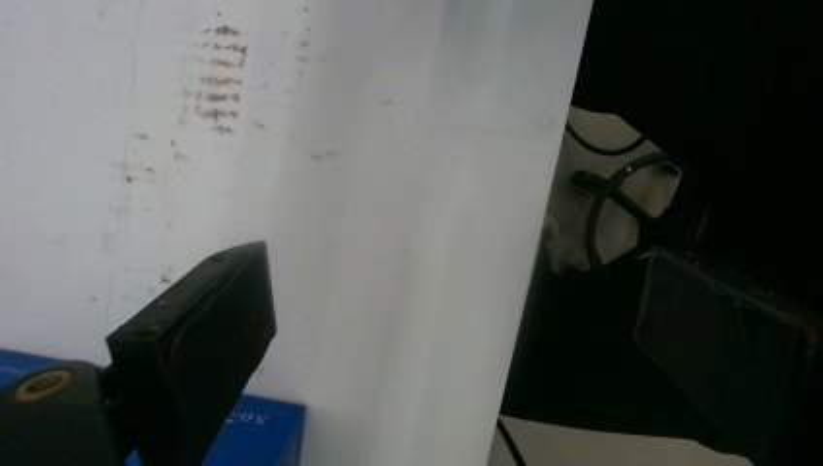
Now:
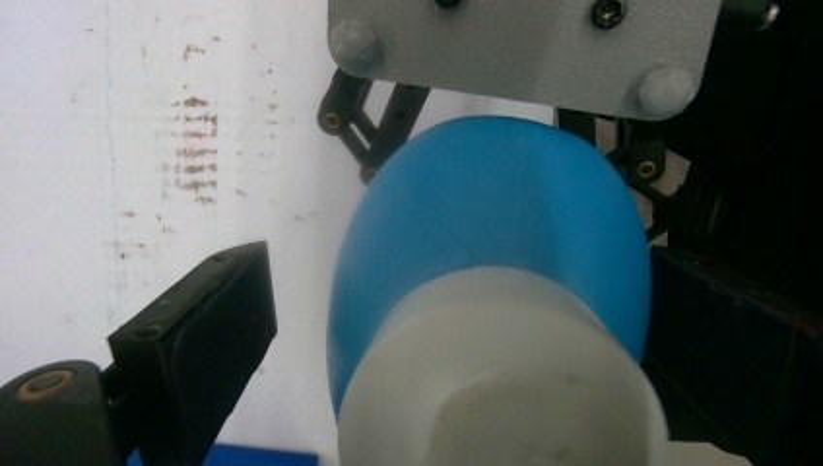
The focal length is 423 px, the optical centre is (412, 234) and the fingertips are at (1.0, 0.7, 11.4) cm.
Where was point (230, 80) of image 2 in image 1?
[264, 13]
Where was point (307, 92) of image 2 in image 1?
[339, 33]
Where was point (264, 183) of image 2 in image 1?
[286, 119]
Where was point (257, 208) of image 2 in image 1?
[275, 143]
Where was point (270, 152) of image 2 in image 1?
[296, 88]
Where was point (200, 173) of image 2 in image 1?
[222, 102]
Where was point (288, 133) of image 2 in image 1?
[316, 71]
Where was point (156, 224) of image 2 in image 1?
[169, 149]
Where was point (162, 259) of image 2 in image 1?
[170, 186]
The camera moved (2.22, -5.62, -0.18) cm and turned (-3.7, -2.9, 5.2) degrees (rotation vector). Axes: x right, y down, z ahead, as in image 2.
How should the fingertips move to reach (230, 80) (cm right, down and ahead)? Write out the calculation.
In image 1: (264, 13)
Lens distortion: small
Corrected for the turn = (264, 13) rotated by (3.7, 2.9, -5.2) degrees = (262, -5)
Parallax in y = -5 - 80 = -85 px
Pixels from centre = -5 - 234 = -239 px
Depth = (focal length * move down - pixels from centre * move ahead) / parallax = (423 * (-5.62) - (-239) * (-0.18)) / (-85) = (-2377.26 - 43.02) / (-85) = -2420.28 / (-85) = 28.5 cm
Right of the camera = (x - centre x) * depth / focal length = (230 - 412) * 28.5 / 423 = -12.3 cm
Down from the camera = (y - centre y) * depth / focal length = (80 - 234) * 28.5 / 423 = -10.4 cm
Offset = (right, down, depth) - fingertips = (-12.3, -10.4, 28.5) - (1.0, 0.7, 11.4) = (-13.3, -11.1, 17.1) cm
Between the fingers? no
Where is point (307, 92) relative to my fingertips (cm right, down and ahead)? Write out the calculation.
In image 1: (339, 33)
Lens distortion: small
Corrected for the turn = (339, 33) rotated by (3.7, 2.9, -5.2) degrees = (339, 7)
Parallax in y = 7 - 92 = -85 px
Pixels from centre = 7 - 234 = -227 px
Depth = (focal length * move down - pixels from centre * move ahead) / parallax = (423 * (-5.62) - (-227) * (-0.18)) / (-85) = (-2377.26 - 40.86) / (-85) = -2418.12 / (-85) = 28.4 cm
Right of the camera = (x - centre x) * depth / focal length = (307 - 412) * 28.4 / 423 = -7.0 cm
Down from the camera = (y - centre y) * depth / focal length = (92 - 234) * 28.4 / 423 = -9.5 cm
Offset = (right, down, depth) - fingertips = (-7.0, -9.5, 28.4) - (1.0, 0.7, 11.4) = (-8.0, -10.2, 17.0) cm
Between the fingers? no
